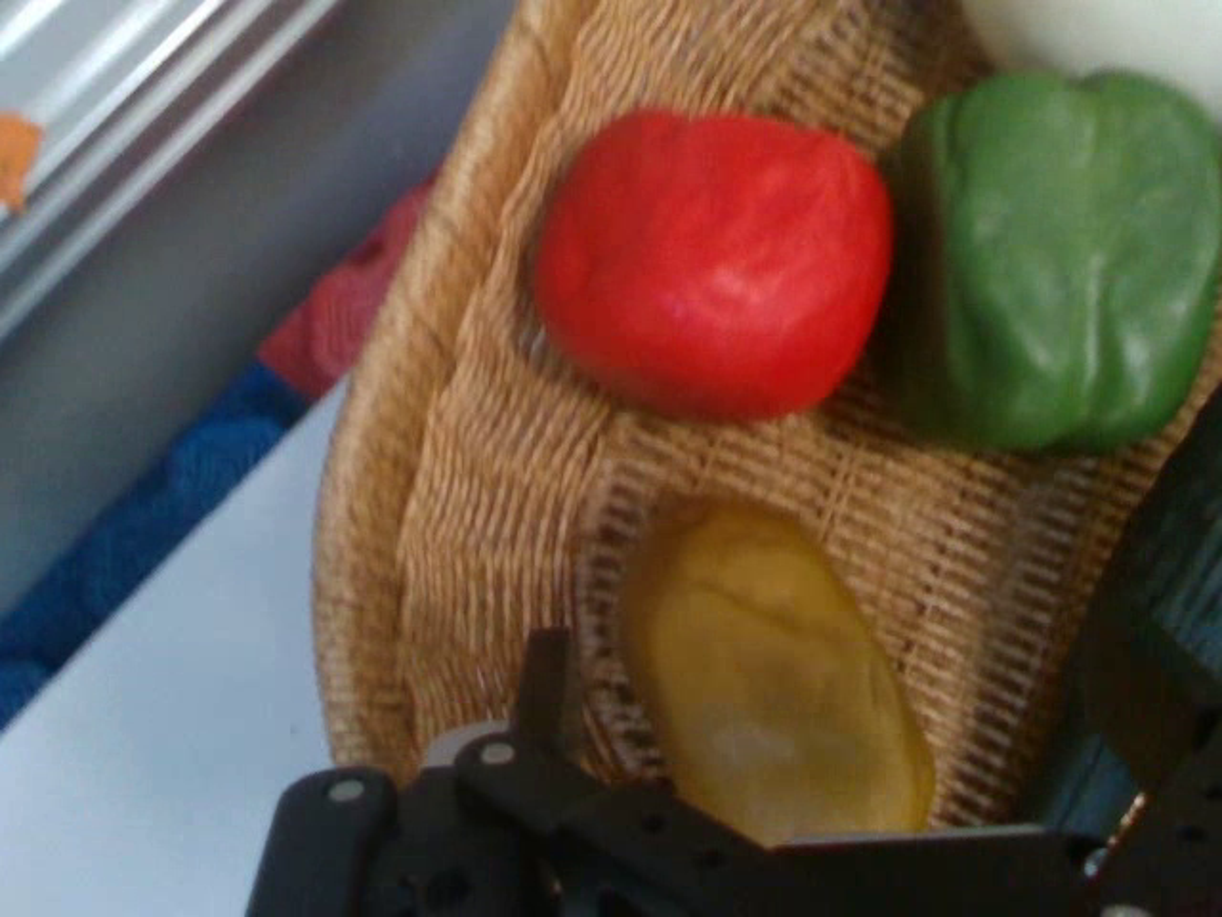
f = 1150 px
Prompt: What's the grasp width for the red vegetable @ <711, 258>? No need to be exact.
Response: 0.07m.

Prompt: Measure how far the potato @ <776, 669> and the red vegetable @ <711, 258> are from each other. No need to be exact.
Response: 0.08m.

